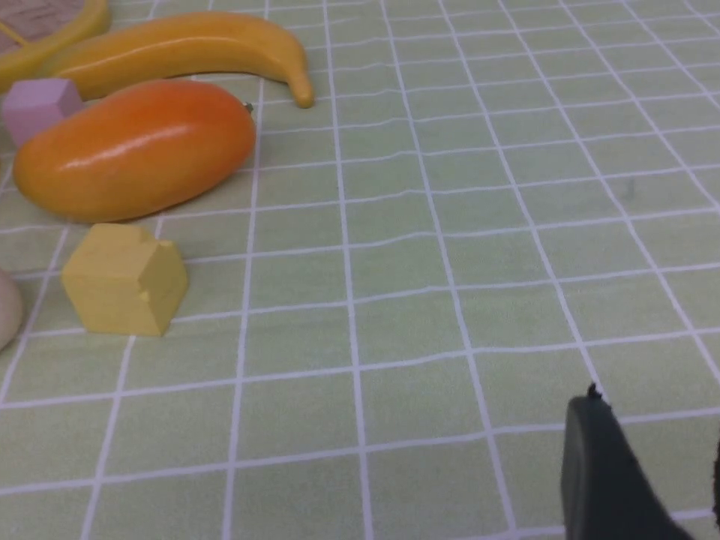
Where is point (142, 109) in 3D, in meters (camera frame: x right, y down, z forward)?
(-0.111, -0.082, 0.358)

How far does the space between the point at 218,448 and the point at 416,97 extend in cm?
28.8

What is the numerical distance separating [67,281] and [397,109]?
24.3cm

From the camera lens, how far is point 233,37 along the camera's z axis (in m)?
0.480

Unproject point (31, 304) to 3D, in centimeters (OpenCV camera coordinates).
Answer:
(-15.8, 1.7, 33.8)

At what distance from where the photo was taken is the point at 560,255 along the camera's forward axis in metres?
0.329

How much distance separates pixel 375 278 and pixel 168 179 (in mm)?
124

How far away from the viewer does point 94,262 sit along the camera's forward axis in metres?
0.298

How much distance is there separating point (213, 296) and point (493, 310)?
5.25 inches

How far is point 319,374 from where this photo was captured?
11.31 inches

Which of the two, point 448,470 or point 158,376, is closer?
point 448,470

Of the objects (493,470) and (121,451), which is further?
(121,451)

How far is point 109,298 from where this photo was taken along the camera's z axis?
0.300 metres

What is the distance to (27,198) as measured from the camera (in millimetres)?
370

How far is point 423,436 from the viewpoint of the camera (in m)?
0.259

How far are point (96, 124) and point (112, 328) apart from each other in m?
0.110

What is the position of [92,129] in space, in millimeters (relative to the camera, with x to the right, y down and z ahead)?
(-134, -71, 353)

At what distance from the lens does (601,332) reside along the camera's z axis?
0.289 metres

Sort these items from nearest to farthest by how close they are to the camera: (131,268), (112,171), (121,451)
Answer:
(121,451) → (131,268) → (112,171)

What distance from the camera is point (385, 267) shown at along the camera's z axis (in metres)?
0.335

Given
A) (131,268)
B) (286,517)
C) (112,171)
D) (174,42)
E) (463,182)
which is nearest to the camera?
(286,517)

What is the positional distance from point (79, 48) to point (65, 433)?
1.007 ft

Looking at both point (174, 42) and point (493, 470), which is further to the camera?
point (174, 42)
